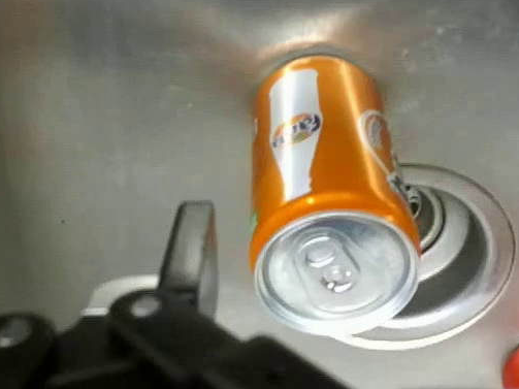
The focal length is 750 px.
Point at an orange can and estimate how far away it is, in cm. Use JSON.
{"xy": [328, 176], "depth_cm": 24.4}
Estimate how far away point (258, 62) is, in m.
0.315
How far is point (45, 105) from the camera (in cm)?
31.5
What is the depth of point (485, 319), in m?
0.397
